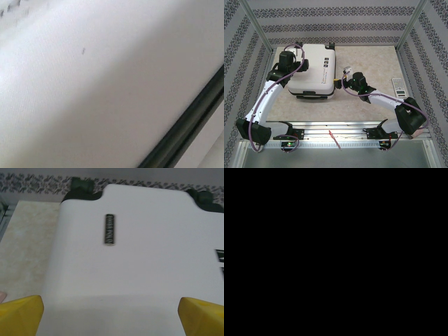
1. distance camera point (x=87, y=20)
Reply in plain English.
Seen from the camera, point (x=87, y=20) lies at a depth of 0.107 meters.
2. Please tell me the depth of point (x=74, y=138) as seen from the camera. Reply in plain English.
From where the picture was taken, point (x=74, y=138) is about 0.097 meters away.
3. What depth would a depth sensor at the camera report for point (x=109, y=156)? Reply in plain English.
From where the picture was taken, point (x=109, y=156) is about 0.111 meters away.
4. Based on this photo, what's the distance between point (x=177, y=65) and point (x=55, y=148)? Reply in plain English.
Between point (x=177, y=65) and point (x=55, y=148), the distance is 0.076 meters.
